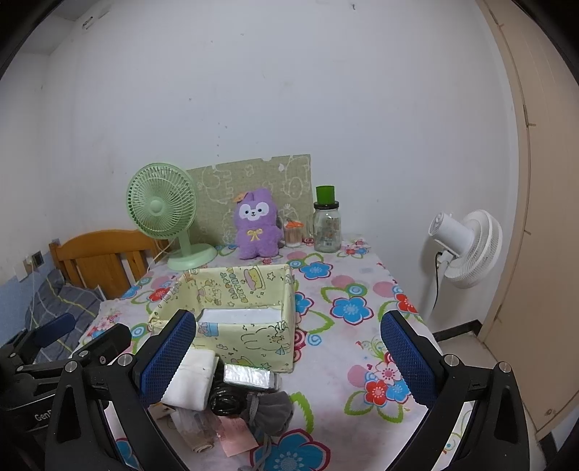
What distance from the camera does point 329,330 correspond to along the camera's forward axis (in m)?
0.353

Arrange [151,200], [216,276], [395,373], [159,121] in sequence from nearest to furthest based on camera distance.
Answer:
[395,373], [216,276], [151,200], [159,121]

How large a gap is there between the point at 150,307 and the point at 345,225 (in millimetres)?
651

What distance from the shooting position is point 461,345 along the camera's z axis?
951 mm

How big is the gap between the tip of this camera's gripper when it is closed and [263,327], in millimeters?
129

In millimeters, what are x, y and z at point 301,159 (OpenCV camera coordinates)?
(44, -287, 678)

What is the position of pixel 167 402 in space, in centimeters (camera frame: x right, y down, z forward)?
(-14.2, 18.1, 18.7)

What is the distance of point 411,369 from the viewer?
0.236ft

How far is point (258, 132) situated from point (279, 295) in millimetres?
525

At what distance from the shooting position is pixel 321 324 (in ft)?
1.208

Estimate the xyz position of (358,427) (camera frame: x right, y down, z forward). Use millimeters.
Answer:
(82, 207, 187)

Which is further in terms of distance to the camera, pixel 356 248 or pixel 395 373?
pixel 356 248

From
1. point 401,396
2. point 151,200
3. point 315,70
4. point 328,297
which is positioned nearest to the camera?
point 401,396

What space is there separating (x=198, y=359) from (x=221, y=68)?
2.670 ft

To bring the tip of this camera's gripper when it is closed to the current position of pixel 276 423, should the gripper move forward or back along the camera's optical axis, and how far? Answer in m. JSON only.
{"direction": "forward", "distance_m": 0.054}

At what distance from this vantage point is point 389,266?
81.3cm

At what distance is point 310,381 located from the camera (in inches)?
10.32

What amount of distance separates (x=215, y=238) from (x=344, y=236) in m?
0.457

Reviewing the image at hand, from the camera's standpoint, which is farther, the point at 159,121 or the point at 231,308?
the point at 159,121

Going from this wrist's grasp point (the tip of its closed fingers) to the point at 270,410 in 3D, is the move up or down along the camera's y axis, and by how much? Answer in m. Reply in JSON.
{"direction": "down", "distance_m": 0.140}

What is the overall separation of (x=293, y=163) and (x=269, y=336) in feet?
1.902

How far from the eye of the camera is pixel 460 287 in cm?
59.3

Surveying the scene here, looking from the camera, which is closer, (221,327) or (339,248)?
(221,327)

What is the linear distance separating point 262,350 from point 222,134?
66.0 cm

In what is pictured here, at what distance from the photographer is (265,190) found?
0.701 metres

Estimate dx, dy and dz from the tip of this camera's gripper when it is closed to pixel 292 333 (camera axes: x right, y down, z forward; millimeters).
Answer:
(5, 75, 150)

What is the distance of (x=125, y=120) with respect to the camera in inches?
23.23
